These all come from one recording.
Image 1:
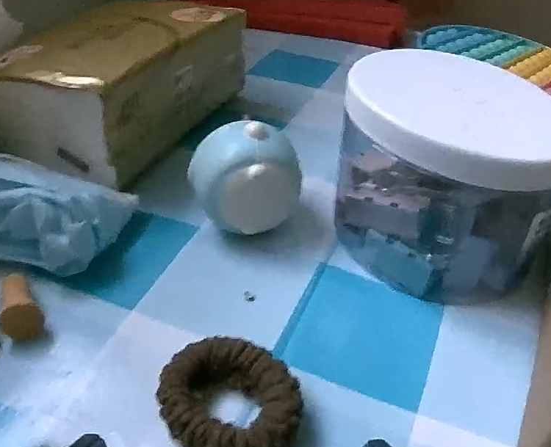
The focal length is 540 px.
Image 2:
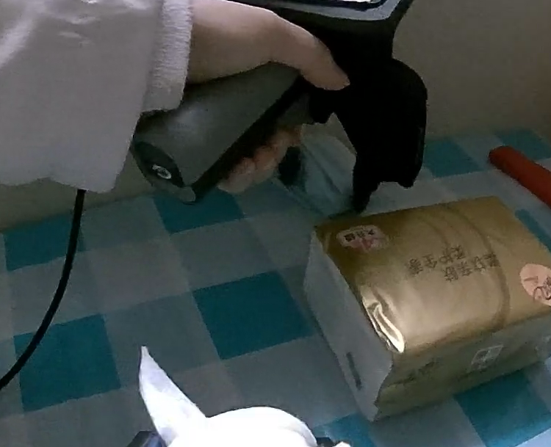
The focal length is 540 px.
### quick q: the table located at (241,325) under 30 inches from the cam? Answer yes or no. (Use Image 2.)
Yes.

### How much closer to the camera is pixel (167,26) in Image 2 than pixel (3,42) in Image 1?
3.3 inches.

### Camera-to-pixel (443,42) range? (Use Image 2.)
~17.1 inches.

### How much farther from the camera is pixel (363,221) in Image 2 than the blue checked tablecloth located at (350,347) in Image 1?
4.2 inches.

